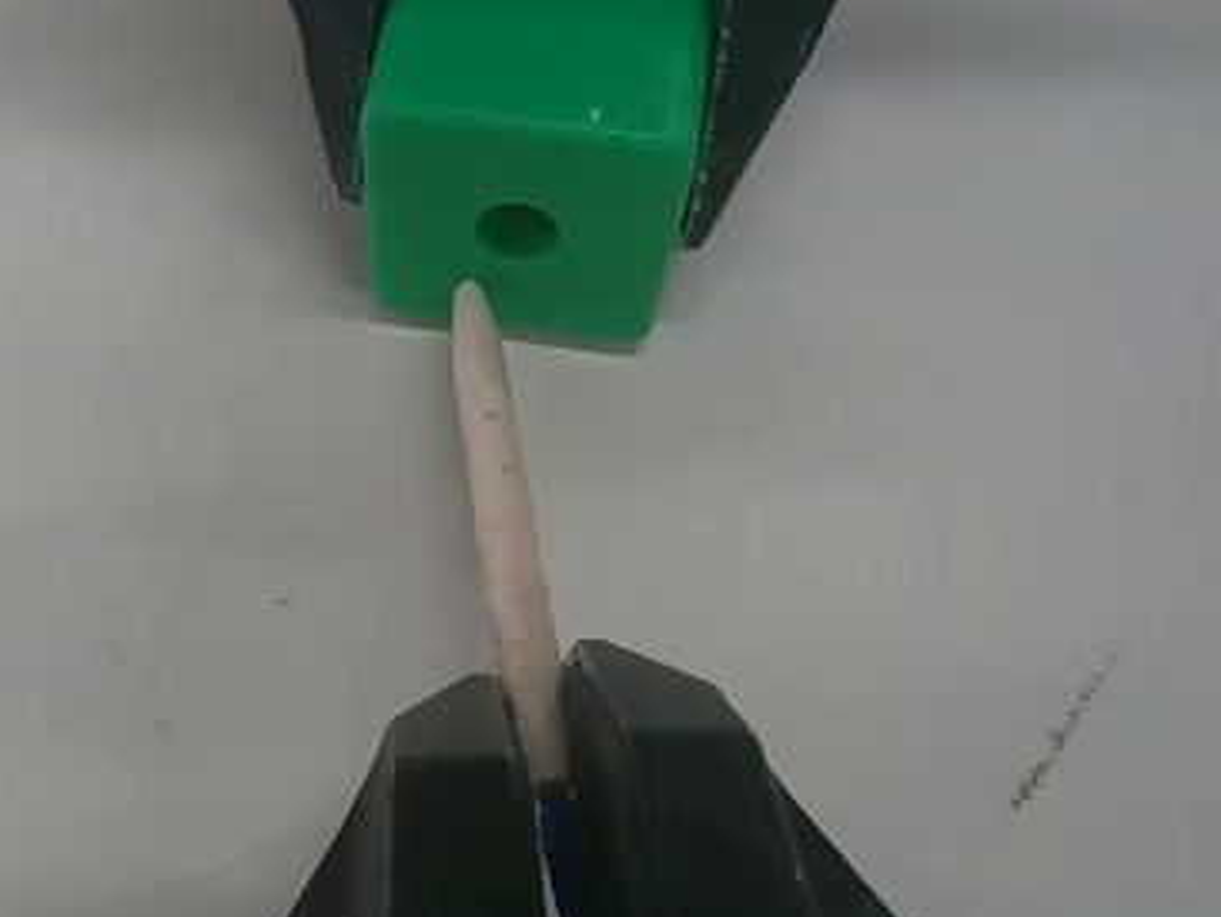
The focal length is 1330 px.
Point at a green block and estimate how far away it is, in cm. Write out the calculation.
Location: (536, 81)
Opposite edges: (369, 91), (697, 132)
Size in pixels = √((697 − 369)² + (132 − 91)²) = 331 px
Real size ≈ 2.7 cm
Depth = focal length × real size / size in pixels = 1330 × 2.7 / 331 = 10.8 cm
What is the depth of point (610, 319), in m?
0.127
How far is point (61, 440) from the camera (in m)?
0.130
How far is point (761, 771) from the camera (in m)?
0.074
